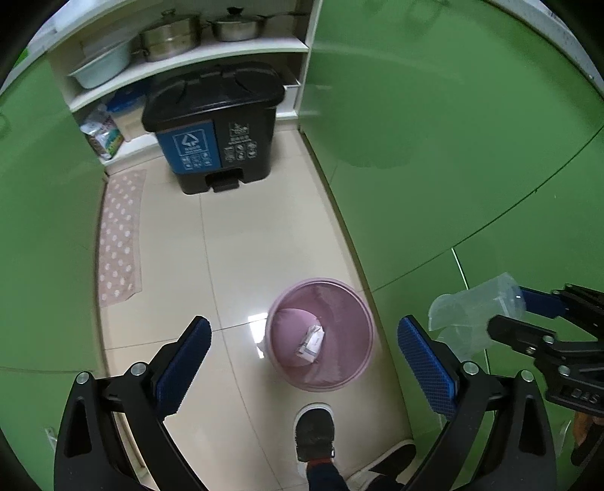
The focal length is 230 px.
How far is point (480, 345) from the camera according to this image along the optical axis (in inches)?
5.08

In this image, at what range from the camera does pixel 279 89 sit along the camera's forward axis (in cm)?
51.8

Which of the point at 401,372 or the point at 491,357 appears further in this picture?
the point at 401,372

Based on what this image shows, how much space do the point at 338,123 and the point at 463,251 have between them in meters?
0.50

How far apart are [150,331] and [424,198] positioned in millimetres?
819

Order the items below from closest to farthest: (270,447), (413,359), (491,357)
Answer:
(413,359) < (491,357) < (270,447)

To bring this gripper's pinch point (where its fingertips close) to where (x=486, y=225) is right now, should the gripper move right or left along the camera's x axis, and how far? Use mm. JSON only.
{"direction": "right", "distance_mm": 267}

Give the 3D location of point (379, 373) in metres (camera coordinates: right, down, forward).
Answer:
(0.240, 0.379, 0.646)

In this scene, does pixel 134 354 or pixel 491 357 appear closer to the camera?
pixel 491 357

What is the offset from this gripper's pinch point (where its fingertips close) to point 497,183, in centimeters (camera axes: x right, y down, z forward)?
(26.0, -13.2, 8.9)

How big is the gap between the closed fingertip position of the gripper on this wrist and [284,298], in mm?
278

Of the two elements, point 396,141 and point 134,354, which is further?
point 134,354

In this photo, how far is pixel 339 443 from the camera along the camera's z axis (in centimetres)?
54.8

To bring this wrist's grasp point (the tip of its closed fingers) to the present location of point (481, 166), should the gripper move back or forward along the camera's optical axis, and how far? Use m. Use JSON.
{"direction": "forward", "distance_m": 0.107}

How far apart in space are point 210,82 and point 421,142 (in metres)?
0.59

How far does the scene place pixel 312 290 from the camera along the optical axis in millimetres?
472

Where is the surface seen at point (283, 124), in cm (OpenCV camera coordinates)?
(-9.7, -59.7, 93.4)

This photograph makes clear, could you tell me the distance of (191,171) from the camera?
67.0cm

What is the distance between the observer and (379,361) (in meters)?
0.66

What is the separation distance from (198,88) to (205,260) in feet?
1.77

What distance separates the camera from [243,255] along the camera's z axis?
0.73 meters

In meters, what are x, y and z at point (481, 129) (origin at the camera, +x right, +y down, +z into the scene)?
(0.243, -0.173, 0.213)

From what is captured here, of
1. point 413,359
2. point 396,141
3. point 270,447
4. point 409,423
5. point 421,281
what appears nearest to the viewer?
point 413,359

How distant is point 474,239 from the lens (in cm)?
28.7

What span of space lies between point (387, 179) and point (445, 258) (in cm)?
21.5

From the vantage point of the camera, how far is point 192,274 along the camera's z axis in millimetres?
681

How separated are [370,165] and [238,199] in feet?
1.61
